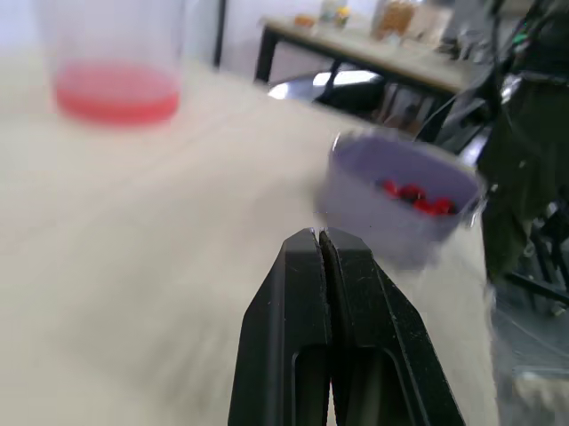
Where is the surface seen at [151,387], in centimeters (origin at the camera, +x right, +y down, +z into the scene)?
(-8.2, 10.7, 21.3)

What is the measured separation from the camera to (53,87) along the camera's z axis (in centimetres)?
44.7

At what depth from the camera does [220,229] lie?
1.120 ft

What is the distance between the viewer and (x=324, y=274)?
0.230 ft

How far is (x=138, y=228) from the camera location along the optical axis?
1.042 feet

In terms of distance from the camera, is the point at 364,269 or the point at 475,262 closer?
the point at 364,269

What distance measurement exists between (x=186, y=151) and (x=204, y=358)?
286 mm

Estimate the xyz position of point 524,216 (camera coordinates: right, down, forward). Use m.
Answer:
(0.679, 0.011, 0.977)

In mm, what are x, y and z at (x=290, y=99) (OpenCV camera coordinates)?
(10, -228, 702)

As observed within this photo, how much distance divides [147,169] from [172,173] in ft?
0.095

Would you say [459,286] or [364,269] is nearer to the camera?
[364,269]

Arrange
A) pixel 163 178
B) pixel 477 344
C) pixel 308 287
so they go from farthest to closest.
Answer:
pixel 163 178, pixel 477 344, pixel 308 287

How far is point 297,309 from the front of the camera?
0.062 meters

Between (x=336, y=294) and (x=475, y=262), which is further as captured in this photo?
(x=475, y=262)

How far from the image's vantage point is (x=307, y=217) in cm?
38.6

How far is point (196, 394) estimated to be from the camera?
0.215 meters

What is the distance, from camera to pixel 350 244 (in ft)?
0.257

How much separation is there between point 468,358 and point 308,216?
201mm

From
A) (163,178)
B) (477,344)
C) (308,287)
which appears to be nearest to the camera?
(308,287)

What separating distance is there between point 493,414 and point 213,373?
0.688 feet

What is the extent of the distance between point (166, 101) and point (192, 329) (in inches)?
13.94

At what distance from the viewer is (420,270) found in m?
0.362

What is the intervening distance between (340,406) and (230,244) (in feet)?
0.885
